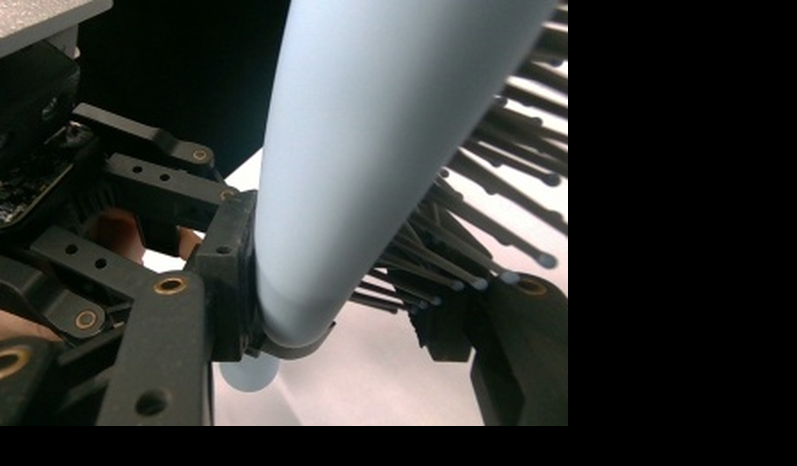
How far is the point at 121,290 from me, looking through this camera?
10.6cm.

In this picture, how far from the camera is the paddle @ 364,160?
5.0cm.

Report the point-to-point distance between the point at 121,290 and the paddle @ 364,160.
8.3cm.

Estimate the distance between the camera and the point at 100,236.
16.0cm.

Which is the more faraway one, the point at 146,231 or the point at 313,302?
The point at 146,231.

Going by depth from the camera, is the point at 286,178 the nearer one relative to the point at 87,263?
Yes.

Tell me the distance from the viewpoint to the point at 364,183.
5.2cm.

